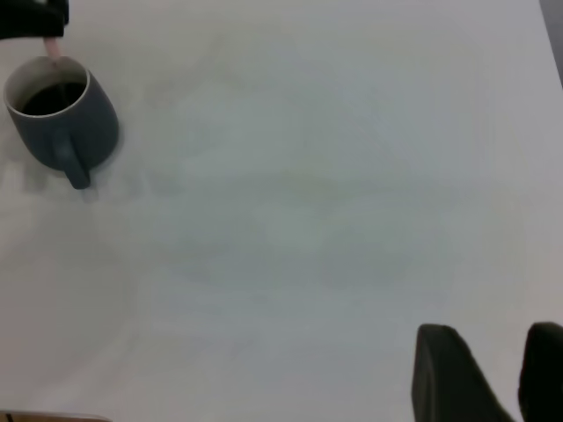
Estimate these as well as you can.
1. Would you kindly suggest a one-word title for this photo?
Tabletop
2. How far from the camera would you say the spot at (473,218) is, in cm? Just the number.
54
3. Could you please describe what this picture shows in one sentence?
A dark grey mug with a thin pinkish stick-like object in it sits near the corner of a mostly empty white table, with black gripper fingers at the lower right.
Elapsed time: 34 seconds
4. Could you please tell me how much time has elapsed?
34 seconds
5. Does the spot at (516,216) fall at a range of less than 70 centimetres from the camera? Write 1 for yes and 0 for no.
1
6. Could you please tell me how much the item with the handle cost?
Sorry, the photo can't show that.
7. Which of the spot at (127,363) and the spot at (451,199) is the camera farther from?
spot at (451,199)
8. Tell me how far into the scene the cup at (71,127) sits, measured from the camera. (in cm) Just the number.
51
